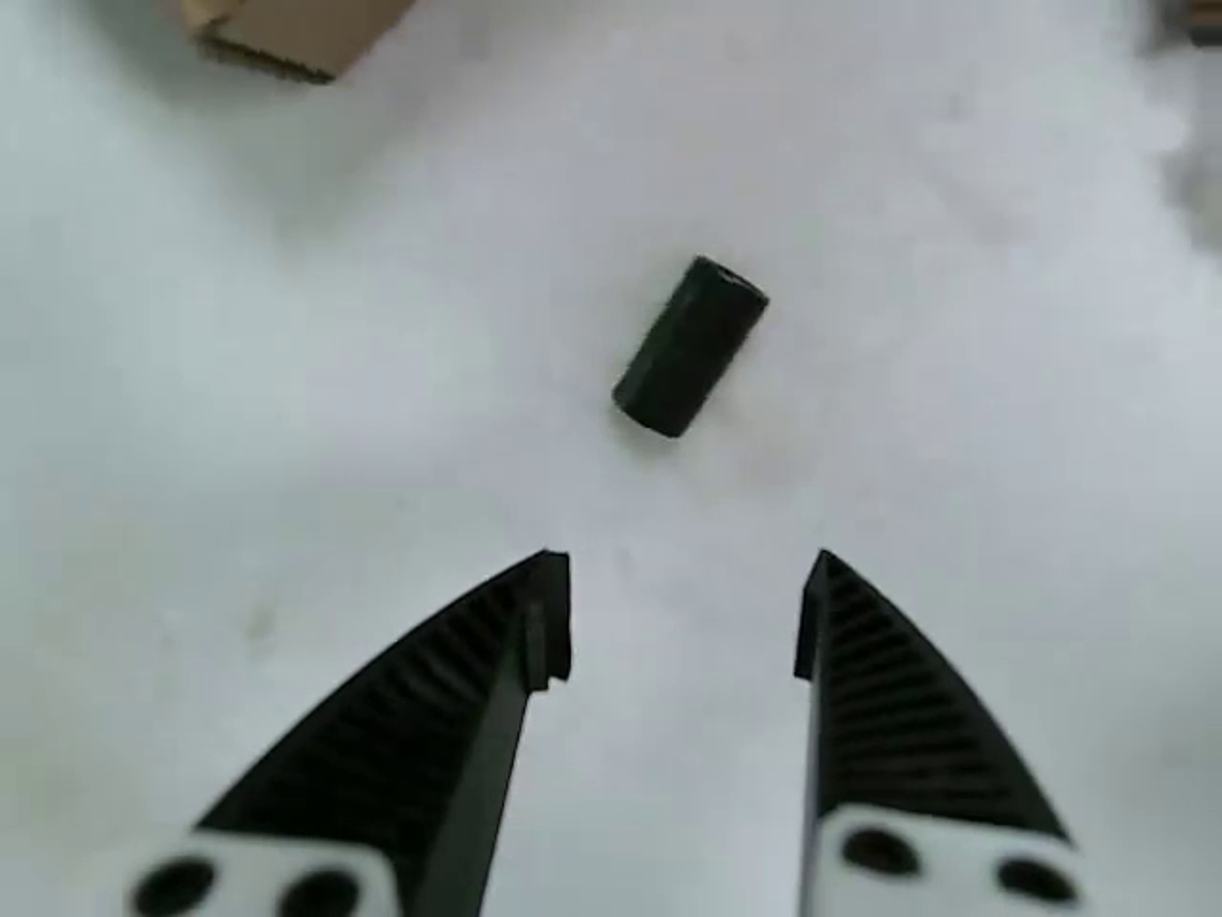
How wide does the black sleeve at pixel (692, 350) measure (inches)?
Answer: Approximately 0.7 in.
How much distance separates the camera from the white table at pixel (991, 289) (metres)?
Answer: That's 0.180 m.
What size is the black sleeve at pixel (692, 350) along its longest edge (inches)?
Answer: Roughly 1.4 in.
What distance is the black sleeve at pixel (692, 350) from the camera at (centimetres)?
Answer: The black sleeve at pixel (692, 350) sits about 17.7 cm away.
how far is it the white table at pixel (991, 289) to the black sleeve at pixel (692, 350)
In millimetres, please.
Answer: Close to 64 mm.
